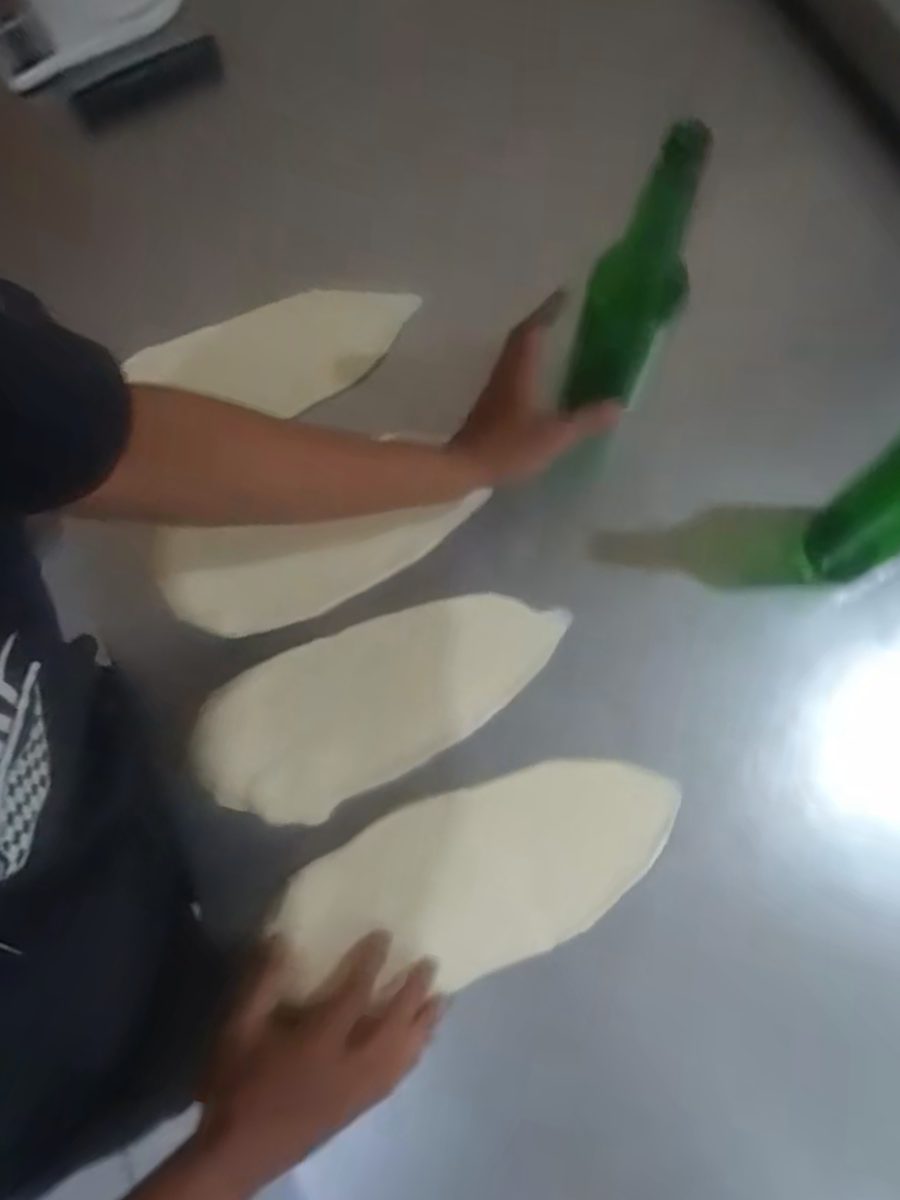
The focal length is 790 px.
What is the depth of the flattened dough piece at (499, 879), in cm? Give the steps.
Edges: (286, 960), (679, 791)
Actual span ≈ 32.5 cm
Apparent span = √((679 - 286)² + (960 - 791)²) = 428 px
Depth = focal length · actual span / apparent span = 790 · 32.5 / 428 = 60.0 cm
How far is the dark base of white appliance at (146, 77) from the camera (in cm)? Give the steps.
Edges: (74, 113), (221, 53)
Actual span ≈ 16.4 cm
Apparent span = √((221 - 74)² + (113 - 53)²) = 159 px
Depth = focal length · actual span / apparent span = 790 · 16.4 / 159 = 81.5 cm
